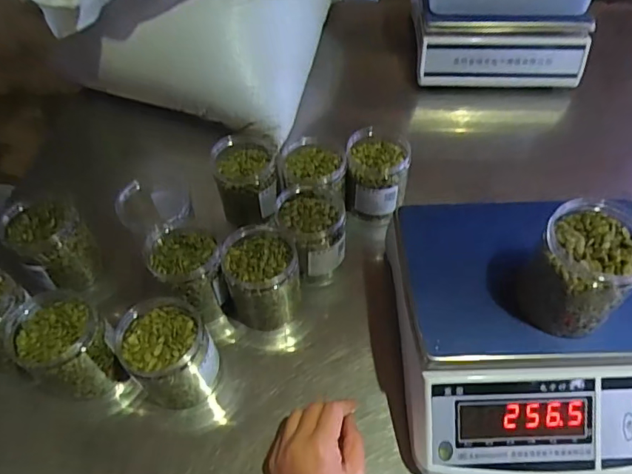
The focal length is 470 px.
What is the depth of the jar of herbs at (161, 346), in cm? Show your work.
Edge pixels: (168, 297), (168, 409)
Physical size: about 12.0 cm
Apparent size = 409 - 297 = 112 px
Depth = focal length * physical size / apparent size = 470 * 12.0 / 112 = 50.4 cm
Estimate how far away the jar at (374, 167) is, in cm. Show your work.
Edge pixels: (371, 126), (371, 219)
Physical size: about 13.0 cm
Apparent size = 219 - 126 = 93 px
Depth = focal length * physical size / apparent size = 470 * 13.0 / 93 = 65.7 cm
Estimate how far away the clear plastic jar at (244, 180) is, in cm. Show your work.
Edge pixels: (239, 133), (239, 227)
Physical size: about 12.9 cm
Apparent size = 227 - 133 = 94 px
Depth = focal length * physical size / apparent size = 470 * 12.9 / 94 = 64.5 cm
